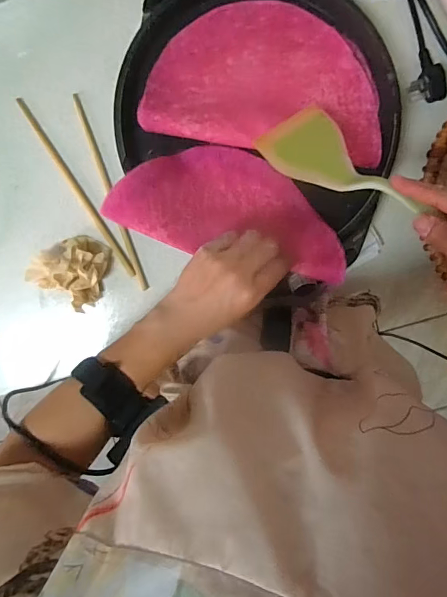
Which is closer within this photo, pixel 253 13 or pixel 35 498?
pixel 35 498

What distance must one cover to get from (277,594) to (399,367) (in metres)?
0.35

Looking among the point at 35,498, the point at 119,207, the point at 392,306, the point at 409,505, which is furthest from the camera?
the point at 392,306

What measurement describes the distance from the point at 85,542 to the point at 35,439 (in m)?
0.14

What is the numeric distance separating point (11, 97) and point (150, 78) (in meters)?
0.17

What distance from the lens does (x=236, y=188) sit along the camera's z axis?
0.47 m

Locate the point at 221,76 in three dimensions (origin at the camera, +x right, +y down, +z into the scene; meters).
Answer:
(-0.002, -0.233, 0.447)

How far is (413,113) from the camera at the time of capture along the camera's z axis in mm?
503

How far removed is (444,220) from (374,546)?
24.2 centimetres

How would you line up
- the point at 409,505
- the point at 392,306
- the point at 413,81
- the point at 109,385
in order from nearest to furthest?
the point at 409,505
the point at 109,385
the point at 413,81
the point at 392,306

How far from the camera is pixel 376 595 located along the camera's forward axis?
17.7 centimetres

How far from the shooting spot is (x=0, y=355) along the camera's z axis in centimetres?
53.7

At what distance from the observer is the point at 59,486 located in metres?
0.32

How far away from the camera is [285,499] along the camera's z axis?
0.718 ft

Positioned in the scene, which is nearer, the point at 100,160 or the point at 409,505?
the point at 409,505

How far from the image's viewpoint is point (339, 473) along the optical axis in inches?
8.53

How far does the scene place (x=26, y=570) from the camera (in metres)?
0.26

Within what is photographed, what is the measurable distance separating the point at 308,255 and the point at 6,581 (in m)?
0.34

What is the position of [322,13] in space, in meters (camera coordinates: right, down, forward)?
(0.103, -0.294, 0.442)

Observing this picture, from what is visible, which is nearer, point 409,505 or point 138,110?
point 409,505

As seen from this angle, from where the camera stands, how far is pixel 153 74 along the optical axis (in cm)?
44.7

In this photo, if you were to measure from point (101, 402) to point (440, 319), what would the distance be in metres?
1.26

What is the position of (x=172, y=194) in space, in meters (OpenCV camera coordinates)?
(-0.054, -0.109, 0.449)
